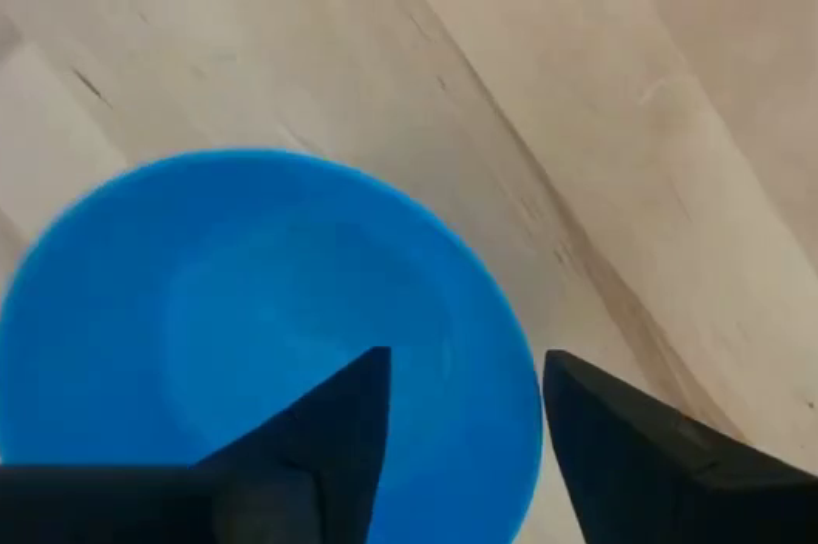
Question: left or right for the light blue bowl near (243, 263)
Answer: left

Question: Is moving up or moving down in the wrist cam view what aims the gripper at the light blue bowl?
Answer: up

Question: Is the light blue bowl still farther away than 2cm along the line the tool tip is pointing?
Answer: yes

